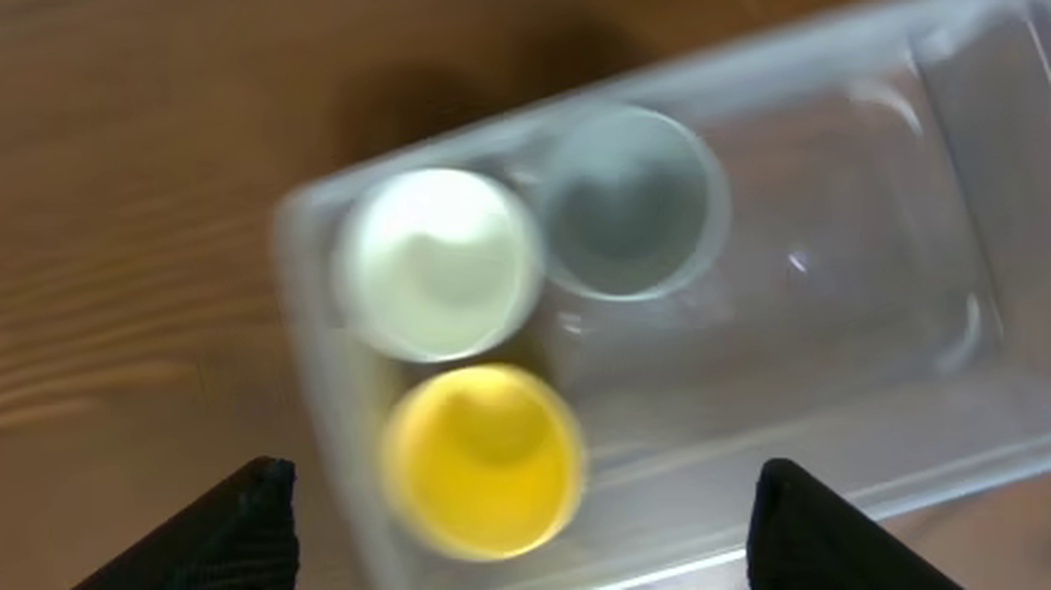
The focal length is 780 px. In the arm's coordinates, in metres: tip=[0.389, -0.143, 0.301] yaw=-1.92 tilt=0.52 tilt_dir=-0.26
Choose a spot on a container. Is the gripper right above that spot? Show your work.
Container: at (917, 339)
Going straight down, the gripper lands at: (539, 323)
Gap right in the picture ≈ 0.192 m
Gap up in the picture ≈ -0.005 m
Picture right, in the arm's axes = (cos(yaw), sin(yaw)) = (cos(-1.92), sin(-1.92)) = (-0.342, -0.940)
Picture up, in the arm's axes = (-sin(yaw), cos(yaw)) = (0.940, -0.342)
Move = gap right × picture right + gap up × picture up = 0.192 × (-0.342, -0.940) + (-0.005) × (0.940, -0.342) = (-0.070, -0.179) m
New position = tip + move = (0.389, -0.143) + (-0.070, -0.179) = (0.319, -0.322) m
Distance to move = √((-0.070)² + (-0.179)²) = 0.192 m
Lined up (within 0.02 m)? 0.192 ≥ 0.02, so no
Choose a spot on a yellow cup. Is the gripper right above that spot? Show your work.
Yellow cup: at (481, 437)
Going straight down, the gripper lands at: (539, 323)
Gap right in the picture ≈ -0.023 m
Gap up in the picture ≈ -0.042 m
Picture right, in the arm's axes = (cos(yaw), sin(yaw)) = (cos(-1.92), sin(-1.92)) = (-0.342, -0.940)
Picture up, in the arm's axes = (-sin(yaw), cos(yaw)) = (0.940, -0.342)
Move = gap right × picture right + gap up × picture up = -0.023 × (-0.342, -0.940) + (-0.042) × (0.940, -0.342) = (-0.032, 0.036) m
New position = tip + move = (0.389, -0.143) + (-0.032, 0.036) = (0.357, -0.107) m
Distance to move = √((-0.032)² + 0.036²) = 0.048 m
Lined up (within 0.02 m)? 0.048 ≥ 0.02, so no
